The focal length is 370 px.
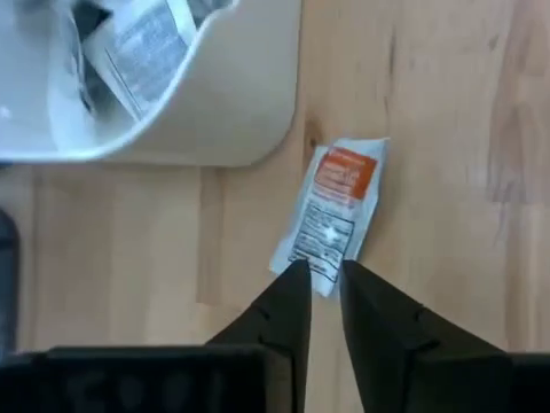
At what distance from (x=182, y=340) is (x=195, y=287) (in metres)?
0.025

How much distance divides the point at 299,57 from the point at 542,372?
0.479 ft

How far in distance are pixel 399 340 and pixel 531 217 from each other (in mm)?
95

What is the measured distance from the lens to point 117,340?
0.184 metres

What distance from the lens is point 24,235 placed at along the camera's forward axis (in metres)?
0.206

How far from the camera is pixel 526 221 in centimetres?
12.6

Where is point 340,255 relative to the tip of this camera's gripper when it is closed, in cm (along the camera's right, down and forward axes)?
(1.0, -0.2, 3.2)

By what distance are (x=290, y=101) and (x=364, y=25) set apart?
0.146 feet

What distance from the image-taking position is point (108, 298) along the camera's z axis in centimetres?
18.6

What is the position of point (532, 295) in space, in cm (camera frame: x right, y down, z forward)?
(9.0, 3.1, 12.5)

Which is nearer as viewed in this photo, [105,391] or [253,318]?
[105,391]

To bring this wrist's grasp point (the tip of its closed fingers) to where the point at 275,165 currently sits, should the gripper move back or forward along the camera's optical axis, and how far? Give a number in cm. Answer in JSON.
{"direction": "forward", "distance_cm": 5.0}

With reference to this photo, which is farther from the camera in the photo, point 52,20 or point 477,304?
point 52,20

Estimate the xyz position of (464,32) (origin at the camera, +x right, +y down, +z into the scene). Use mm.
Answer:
(72, -66, 137)

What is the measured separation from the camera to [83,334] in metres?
0.192

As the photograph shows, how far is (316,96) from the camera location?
15.6 centimetres

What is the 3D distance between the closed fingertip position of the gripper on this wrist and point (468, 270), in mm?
61

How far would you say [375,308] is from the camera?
0.074 m

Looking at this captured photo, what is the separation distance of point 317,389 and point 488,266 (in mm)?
82

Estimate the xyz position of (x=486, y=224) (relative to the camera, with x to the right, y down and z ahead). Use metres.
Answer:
(0.076, 0.006, 0.130)

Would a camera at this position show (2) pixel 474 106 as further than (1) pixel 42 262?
No

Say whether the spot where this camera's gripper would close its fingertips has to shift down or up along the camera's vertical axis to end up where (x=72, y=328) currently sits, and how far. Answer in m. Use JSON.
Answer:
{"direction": "down", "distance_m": 0.043}

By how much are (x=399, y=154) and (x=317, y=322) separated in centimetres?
7.5

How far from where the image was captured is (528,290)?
4.92 inches

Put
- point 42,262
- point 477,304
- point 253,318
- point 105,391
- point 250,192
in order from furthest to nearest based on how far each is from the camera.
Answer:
1. point 42,262
2. point 250,192
3. point 477,304
4. point 253,318
5. point 105,391

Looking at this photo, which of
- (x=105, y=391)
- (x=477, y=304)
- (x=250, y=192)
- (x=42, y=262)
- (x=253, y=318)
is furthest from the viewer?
(x=42, y=262)

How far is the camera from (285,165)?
158 millimetres
